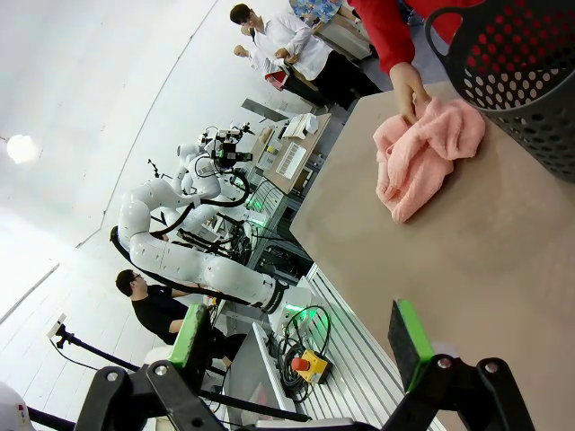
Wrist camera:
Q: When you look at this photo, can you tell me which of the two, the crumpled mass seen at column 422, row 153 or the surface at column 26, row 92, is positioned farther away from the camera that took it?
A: The surface at column 26, row 92.
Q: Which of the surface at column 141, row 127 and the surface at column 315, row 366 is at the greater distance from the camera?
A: The surface at column 141, row 127.
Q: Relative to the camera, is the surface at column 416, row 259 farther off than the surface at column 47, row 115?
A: No.
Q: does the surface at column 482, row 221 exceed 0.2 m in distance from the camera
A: Yes.
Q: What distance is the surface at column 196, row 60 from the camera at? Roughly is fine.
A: 3.4 m.
